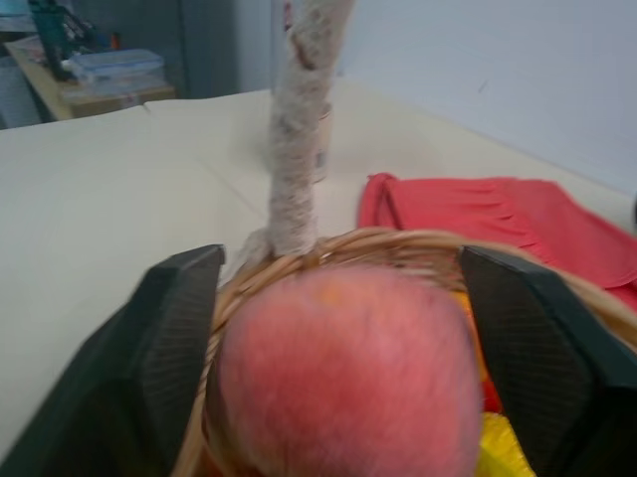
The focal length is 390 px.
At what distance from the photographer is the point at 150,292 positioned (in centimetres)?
7.0

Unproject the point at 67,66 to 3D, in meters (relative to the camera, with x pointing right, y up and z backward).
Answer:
(-0.630, 0.439, -0.996)

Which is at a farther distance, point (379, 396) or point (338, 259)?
point (338, 259)

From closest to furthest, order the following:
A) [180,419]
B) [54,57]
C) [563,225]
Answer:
1. [180,419]
2. [563,225]
3. [54,57]

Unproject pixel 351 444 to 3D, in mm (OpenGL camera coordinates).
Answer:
(7, -37, -69)

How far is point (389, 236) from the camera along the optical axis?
17.4cm

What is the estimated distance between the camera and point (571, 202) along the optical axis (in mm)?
404

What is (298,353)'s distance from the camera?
7.8 cm

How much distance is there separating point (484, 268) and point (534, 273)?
0.59 inches

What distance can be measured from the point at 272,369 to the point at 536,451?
0.05 metres

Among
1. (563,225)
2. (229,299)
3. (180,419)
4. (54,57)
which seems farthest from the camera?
(54,57)

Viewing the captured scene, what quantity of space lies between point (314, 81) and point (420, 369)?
8.1 centimetres

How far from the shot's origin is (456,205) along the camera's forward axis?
1.201 feet

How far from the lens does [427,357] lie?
0.08m

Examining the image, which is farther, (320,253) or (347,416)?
(320,253)

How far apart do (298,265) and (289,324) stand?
0.235 feet

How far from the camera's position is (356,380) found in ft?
0.24

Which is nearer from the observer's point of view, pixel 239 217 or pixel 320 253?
pixel 320 253

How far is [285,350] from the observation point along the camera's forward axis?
0.261 ft

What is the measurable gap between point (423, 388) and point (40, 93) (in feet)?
3.80

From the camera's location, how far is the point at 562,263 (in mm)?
328

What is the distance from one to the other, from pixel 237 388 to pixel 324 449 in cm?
2.3

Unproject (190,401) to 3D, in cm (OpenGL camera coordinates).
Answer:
(-2.3, -3.1, -7.3)
